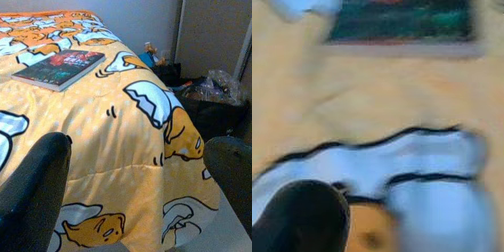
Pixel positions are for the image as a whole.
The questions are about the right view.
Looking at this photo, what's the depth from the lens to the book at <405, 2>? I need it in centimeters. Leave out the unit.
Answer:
49
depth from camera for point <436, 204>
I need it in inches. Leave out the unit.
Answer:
13
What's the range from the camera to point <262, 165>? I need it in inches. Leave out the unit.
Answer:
13
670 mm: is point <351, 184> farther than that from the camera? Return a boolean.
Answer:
False
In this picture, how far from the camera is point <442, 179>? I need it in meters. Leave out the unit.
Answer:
0.33
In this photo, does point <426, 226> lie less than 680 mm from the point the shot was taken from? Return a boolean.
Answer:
True
